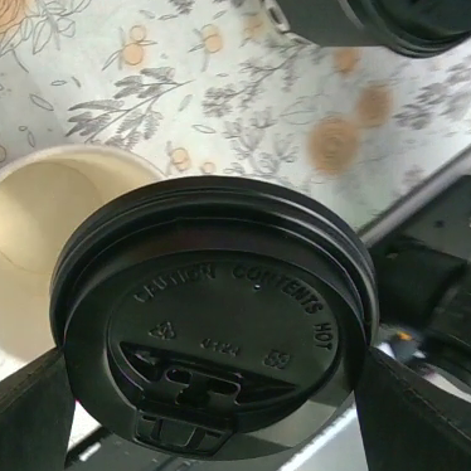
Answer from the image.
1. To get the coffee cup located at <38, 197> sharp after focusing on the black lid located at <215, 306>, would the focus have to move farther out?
yes
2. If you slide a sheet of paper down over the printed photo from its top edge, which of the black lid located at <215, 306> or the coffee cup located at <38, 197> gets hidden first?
the coffee cup
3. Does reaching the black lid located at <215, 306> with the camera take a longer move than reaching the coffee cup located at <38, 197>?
no
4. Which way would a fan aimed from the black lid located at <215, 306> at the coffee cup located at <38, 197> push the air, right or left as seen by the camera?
left
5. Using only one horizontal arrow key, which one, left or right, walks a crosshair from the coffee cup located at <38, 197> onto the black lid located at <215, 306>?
right
